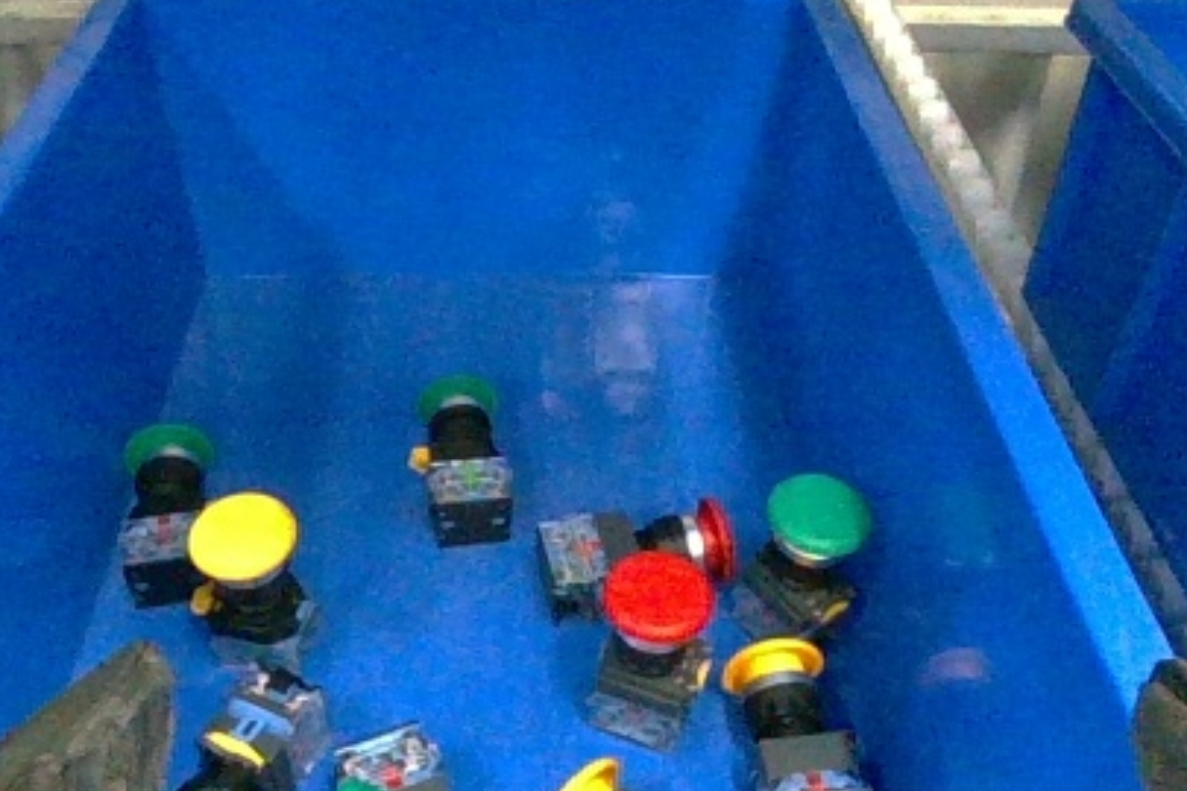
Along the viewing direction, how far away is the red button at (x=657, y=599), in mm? 415 millimetres
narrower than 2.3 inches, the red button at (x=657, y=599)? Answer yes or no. Yes
